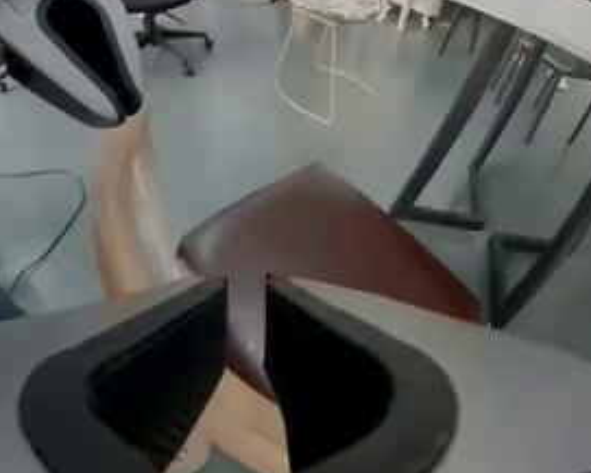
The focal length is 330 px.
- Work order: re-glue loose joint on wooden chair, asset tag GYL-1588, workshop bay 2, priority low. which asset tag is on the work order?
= GYL-1588
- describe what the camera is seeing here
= A close view over gripper jaws of a wooden chair with a dark reddish-brown seat, on a grey floor with table legs and other furniture around it.
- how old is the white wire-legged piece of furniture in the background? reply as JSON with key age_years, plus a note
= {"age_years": null, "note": "can't tell its age from a photo"}
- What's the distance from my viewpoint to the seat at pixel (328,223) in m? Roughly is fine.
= 0.6
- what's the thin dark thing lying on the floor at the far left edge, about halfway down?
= It's a dark cable lying on the floor.
